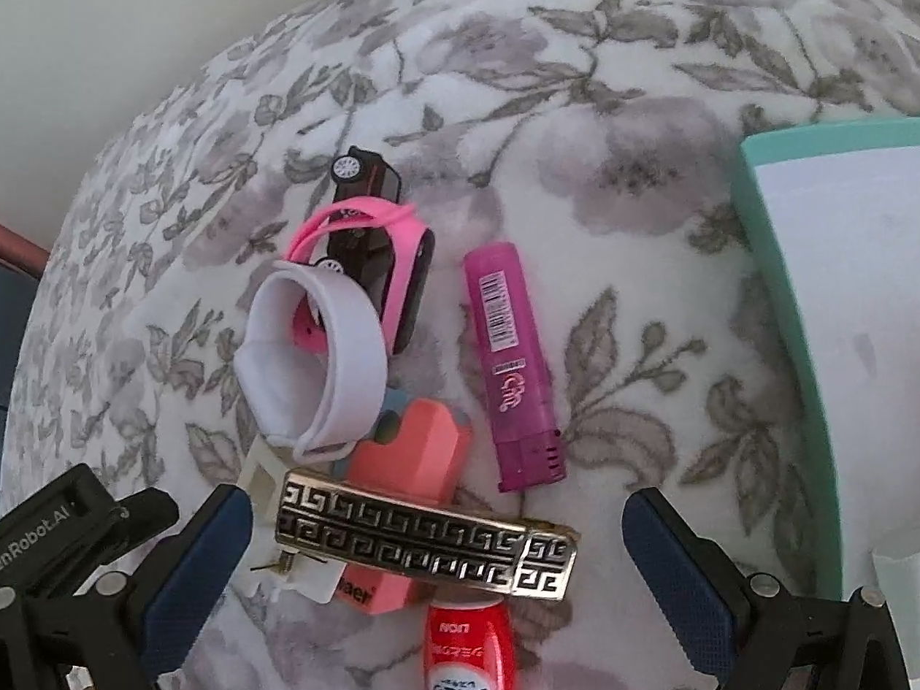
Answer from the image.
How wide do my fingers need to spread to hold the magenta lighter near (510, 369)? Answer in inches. 0.8
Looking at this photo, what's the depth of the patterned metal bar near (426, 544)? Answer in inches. 4.3
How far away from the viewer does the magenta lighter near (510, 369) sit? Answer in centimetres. 13.1
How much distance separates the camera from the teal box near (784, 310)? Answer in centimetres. 9.3
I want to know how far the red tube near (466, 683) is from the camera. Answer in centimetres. 10.2
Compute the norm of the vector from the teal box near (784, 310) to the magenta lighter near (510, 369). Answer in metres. 0.082
